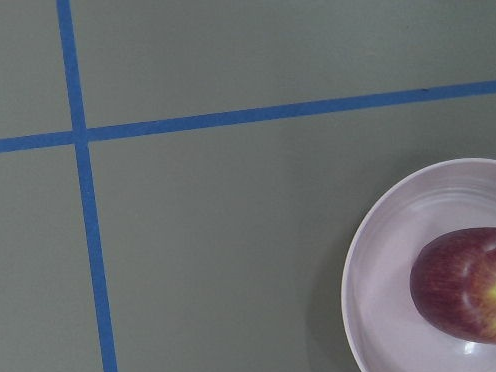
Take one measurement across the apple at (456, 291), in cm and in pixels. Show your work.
Real size ≈ 7.0 cm
Edge pixels: (456, 231), (456, 337)
Size in pixels = 337 - 231 = 106 px
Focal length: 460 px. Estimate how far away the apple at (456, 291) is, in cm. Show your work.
Distance = focal length * real size / size in pixels = 460 * 7.0 / 106 = 30.4 cm
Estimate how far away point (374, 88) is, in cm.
35.8
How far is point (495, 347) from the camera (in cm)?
34.4
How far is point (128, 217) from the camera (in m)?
0.34
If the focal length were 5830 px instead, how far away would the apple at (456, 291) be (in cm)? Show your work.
Distance = focal length * real size / size in pixels = 5830 * 7.0 / 106 = 385.0 cm
